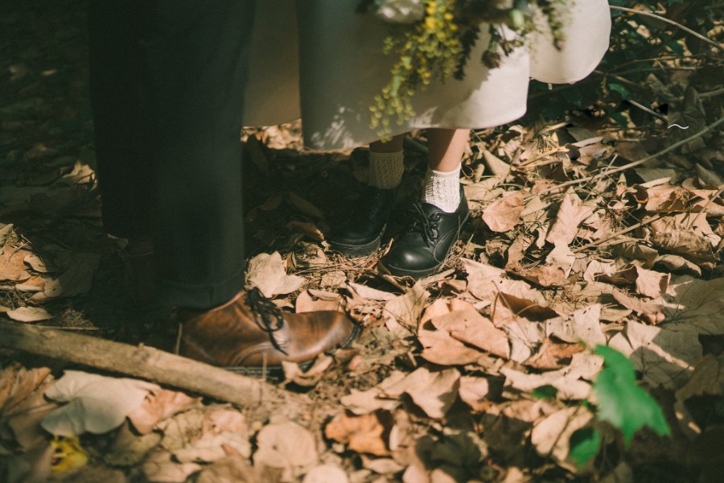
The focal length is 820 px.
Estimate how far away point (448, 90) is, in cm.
135.0
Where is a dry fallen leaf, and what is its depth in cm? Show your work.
Location: (93, 402)
Edges: (43, 419), (159, 387)
Size in pixels = √((159 - 43)² + (419 - 387)²) = 120 px
Physical size ≈ 18.0 cm
Distance = focal length × physical size / size in pixels = 820 × 18.0 / 120 = 123.0 cm
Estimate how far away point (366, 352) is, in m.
1.353
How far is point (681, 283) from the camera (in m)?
1.464
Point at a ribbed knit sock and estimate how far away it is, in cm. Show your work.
Location: (442, 189)
Edges: (438, 171), (448, 212)
Size in pixels = √((448 - 438)² + (212 - 171)²) = 42 px
Physical size ≈ 8.1 cm
Distance = focal length × physical size / size in pixels = 820 × 8.1 / 42 = 158.1 cm
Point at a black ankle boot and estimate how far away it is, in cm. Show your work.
Location: (425, 241)
Edges: (392, 274), (466, 200)
Size in pixels = √((466 - 392)² + (274 - 200)²) = 105 px
Physical size ≈ 19.8 cm
Distance = focal length × physical size / size in pixels = 820 × 19.8 / 105 = 154.6 cm
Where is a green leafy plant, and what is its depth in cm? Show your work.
Location: (618, 406)
Edges: (582, 464), (632, 364)
Size in pixels = √((632 - 582)² + (464 - 364)²) = 112 px
Physical size ≈ 14.4 cm
Distance = focal length × physical size / size in pixels = 820 × 14.4 / 112 = 105.4 cm
